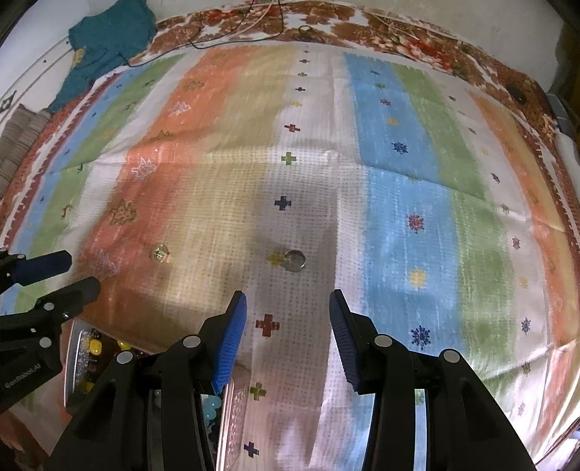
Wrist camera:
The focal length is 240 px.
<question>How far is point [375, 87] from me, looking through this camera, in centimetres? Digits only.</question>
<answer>33.9</answer>
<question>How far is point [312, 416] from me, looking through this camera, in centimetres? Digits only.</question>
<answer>14.1</answer>
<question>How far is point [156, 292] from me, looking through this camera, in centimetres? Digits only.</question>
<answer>19.3</answer>
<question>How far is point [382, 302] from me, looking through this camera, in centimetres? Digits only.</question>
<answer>19.0</answer>
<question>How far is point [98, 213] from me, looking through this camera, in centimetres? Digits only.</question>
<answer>22.5</answer>
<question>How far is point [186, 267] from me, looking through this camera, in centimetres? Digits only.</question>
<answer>20.5</answer>
